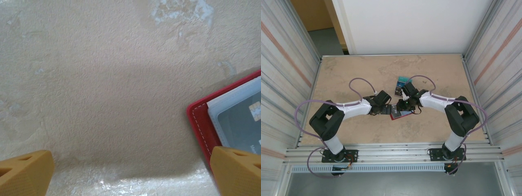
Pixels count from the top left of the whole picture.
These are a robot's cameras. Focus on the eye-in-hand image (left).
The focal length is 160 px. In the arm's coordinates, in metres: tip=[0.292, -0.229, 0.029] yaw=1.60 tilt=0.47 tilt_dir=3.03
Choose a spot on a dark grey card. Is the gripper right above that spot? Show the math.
Dark grey card: pixel (240, 123)
Going straight down, the gripper lands at: (128, 147)
Offset right in the image ~ 0.071 m
Offset up in the image ~ 0.018 m
Image right, in the arm's axes = (cos(yaw), sin(yaw)) = (cos(1.60), sin(1.60)) = (-0.029, 1.000)
Image up, in the arm's axes = (-sin(yaw), cos(yaw)) = (-1.000, -0.029)
Move = offset right * image right + offset up * image up = 0.071 * (-0.029, 1.000) + 0.018 * (-1.000, -0.029) = (-0.020, 0.070) m
Goal = tip + move = (0.292, -0.229) + (-0.020, 0.070) = (0.272, -0.159) m
Length of the move = sqrt((-0.020)**2 + 0.070**2) = 0.073 m
Lined up (within 0.02 m)? 0.073 >= 0.02, so no
